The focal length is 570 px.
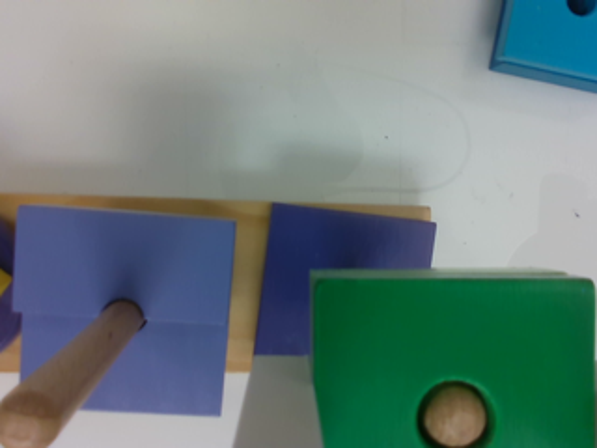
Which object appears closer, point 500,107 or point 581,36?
point 581,36

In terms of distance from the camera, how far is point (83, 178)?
0.290 metres

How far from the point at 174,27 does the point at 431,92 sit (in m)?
0.137

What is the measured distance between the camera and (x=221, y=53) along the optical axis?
11.56 inches

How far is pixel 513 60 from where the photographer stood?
0.936 ft

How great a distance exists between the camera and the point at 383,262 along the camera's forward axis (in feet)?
0.879

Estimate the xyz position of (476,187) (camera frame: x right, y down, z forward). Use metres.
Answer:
(0.095, -0.019, 0.308)

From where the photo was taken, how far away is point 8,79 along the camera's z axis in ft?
0.937

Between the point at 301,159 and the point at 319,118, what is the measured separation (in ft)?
0.077

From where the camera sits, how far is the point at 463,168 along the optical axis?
307 mm

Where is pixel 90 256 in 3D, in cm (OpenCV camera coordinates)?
(-7.5, 1.2, 20.6)

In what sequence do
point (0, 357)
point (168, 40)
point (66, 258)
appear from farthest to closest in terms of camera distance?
point (168, 40), point (0, 357), point (66, 258)

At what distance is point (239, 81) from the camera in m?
0.295

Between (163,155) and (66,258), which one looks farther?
(163,155)

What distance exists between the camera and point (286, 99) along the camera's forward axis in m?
0.297

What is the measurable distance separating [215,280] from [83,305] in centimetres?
4.8

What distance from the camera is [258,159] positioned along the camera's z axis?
0.297 meters

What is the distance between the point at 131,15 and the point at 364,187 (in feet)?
0.481

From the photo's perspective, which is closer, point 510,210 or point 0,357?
point 0,357

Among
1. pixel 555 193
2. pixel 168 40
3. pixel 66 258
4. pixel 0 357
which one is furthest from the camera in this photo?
pixel 555 193

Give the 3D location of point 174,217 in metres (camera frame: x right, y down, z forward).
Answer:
(-0.046, -0.002, 0.210)

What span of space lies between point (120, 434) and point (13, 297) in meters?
0.119
